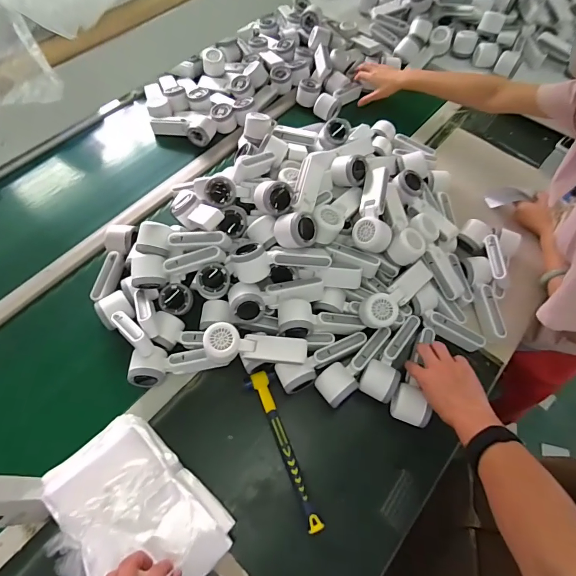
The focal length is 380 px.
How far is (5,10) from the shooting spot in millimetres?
193

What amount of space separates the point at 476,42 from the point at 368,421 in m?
1.050

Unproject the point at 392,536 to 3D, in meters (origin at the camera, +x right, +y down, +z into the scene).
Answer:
(0.153, 0.364, 0.588)

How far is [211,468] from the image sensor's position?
62.0 centimetres

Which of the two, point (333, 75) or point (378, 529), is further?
point (333, 75)

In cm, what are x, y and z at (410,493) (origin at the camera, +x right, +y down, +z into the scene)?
(18.6, 31.3, 60.8)

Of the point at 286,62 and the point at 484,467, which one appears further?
the point at 286,62

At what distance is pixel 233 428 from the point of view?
2.109 ft

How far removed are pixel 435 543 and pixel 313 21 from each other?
129.9 centimetres

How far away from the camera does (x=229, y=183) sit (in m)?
0.693

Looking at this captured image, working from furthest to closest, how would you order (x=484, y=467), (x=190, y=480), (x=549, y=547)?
(x=190, y=480)
(x=484, y=467)
(x=549, y=547)

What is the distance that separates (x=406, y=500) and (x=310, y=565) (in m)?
0.168

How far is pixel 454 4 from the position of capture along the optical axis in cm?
104.7

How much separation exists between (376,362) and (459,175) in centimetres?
56.5

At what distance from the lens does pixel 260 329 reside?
68.1 cm

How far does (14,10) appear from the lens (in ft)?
0.641

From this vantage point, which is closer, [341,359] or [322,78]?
[341,359]

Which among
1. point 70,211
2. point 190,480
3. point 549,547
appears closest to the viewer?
point 549,547

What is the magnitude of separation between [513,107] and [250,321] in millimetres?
719

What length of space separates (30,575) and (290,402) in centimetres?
42.4

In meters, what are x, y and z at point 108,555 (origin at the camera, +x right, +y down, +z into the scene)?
(-0.228, 0.337, 0.497)

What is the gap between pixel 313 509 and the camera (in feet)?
1.966

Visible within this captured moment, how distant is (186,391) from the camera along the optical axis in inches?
25.77
